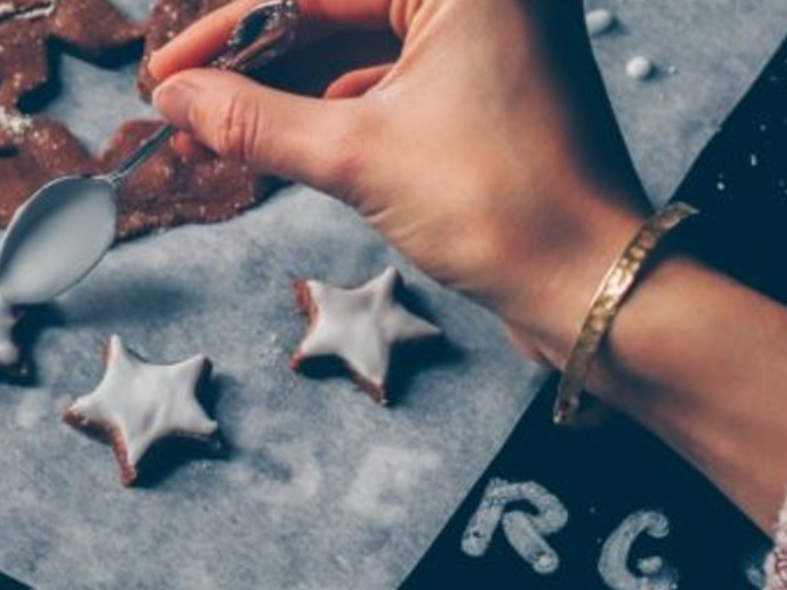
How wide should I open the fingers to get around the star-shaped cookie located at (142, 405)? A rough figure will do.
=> 4 centimetres
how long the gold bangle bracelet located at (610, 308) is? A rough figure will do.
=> 6 centimetres
